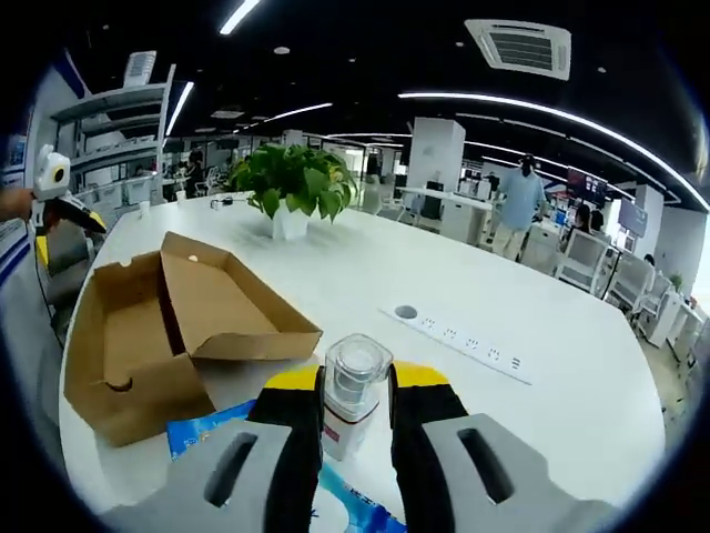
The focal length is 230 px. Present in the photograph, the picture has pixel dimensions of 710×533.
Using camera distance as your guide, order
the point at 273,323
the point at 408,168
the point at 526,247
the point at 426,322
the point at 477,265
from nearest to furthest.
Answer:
the point at 273,323 < the point at 426,322 < the point at 477,265 < the point at 526,247 < the point at 408,168

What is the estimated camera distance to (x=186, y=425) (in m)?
0.113

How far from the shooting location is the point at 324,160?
595 millimetres

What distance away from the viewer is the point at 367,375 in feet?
0.315

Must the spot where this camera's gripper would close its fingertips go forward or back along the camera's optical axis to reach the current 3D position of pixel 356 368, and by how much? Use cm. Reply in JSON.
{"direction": "back", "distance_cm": 2.9}

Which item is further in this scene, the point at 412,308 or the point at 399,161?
the point at 399,161

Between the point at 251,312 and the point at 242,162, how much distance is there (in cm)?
49.7

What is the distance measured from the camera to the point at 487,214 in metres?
2.907

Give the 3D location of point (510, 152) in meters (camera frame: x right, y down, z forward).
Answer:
(4.203, -2.981, 4.834)

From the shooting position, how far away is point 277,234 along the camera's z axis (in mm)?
667

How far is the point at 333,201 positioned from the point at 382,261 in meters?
0.206

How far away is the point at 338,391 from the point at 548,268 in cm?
295.2

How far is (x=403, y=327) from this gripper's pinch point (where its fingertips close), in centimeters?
24.3

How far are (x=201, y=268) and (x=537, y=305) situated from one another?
2.408 feet

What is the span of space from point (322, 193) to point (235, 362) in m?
0.460

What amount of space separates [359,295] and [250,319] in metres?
0.210

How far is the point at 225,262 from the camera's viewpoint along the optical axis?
0.427 metres

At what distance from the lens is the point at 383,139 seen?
5.424m

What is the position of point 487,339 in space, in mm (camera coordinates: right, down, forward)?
(220, 129, 334)

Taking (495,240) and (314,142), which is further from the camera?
(314,142)

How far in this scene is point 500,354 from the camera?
0.973 feet

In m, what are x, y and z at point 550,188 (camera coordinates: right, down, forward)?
(5.069, -1.930, 4.298)

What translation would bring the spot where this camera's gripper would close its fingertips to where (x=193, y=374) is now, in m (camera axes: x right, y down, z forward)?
(-0.151, 0.041, 0.020)

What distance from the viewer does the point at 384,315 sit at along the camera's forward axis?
0.383 meters

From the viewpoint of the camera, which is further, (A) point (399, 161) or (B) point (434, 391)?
(A) point (399, 161)

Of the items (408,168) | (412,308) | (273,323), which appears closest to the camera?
(273,323)

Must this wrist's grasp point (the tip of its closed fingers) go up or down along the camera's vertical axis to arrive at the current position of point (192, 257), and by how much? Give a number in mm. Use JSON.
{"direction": "up", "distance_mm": 65}
